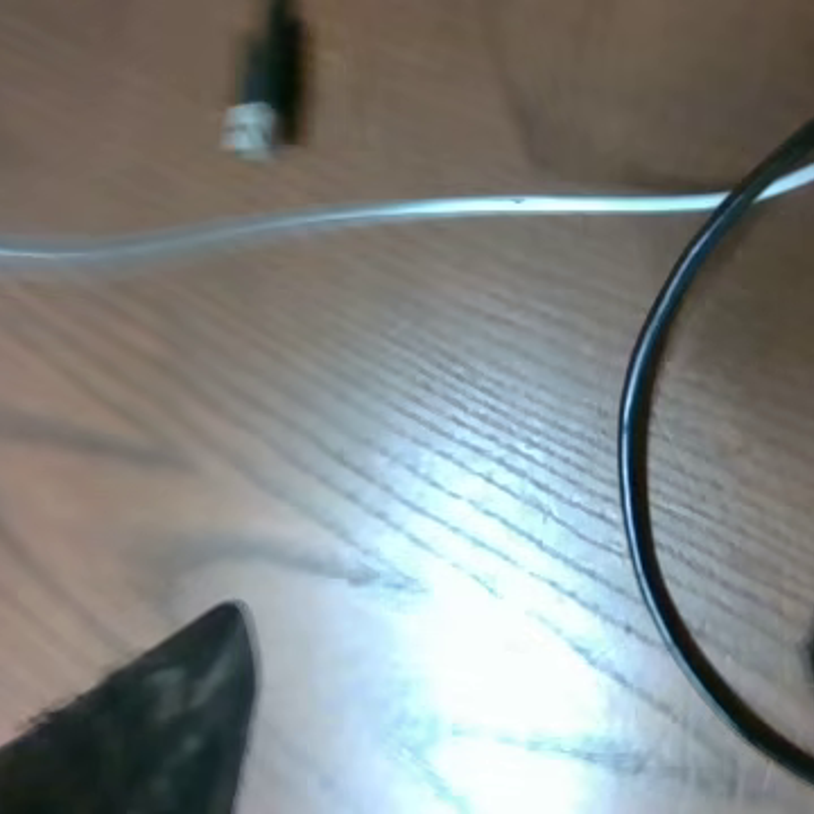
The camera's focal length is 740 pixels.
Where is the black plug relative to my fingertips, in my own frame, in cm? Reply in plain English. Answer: 7.3 centimeters to the left, 5.8 centimeters up and 14.6 centimeters forward to reach the black plug.
